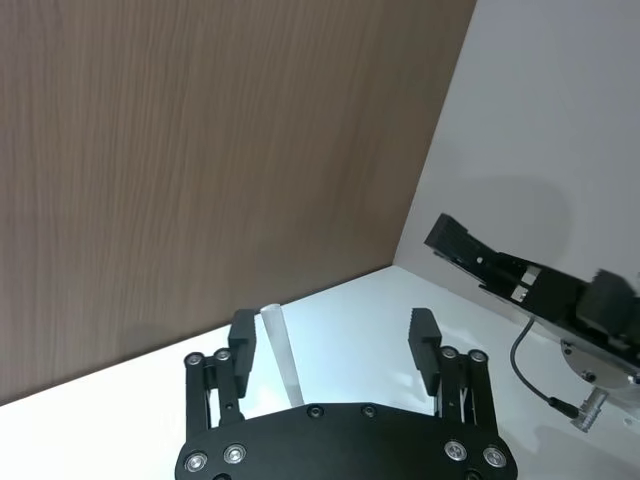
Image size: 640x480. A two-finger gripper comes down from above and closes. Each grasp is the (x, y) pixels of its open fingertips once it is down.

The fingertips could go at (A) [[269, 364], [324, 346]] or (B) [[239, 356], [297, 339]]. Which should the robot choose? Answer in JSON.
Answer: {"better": "B", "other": "finger_hits_object"}

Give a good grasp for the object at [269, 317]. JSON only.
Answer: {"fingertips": [[264, 332], [301, 357]]}

